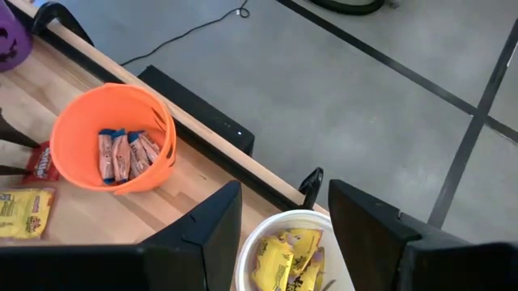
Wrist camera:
Euclidean distance to the orange basket near column 113, row 137 from fingertips ... 15.2 inches
